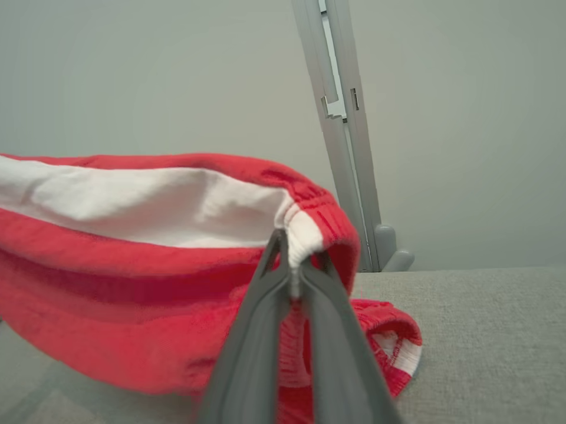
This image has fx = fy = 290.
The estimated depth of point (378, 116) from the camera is 18.5 inches.
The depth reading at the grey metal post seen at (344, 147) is 20.1 inches.
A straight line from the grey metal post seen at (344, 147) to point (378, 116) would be 3.0 inches long.
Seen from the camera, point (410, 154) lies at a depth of 19.1 inches.
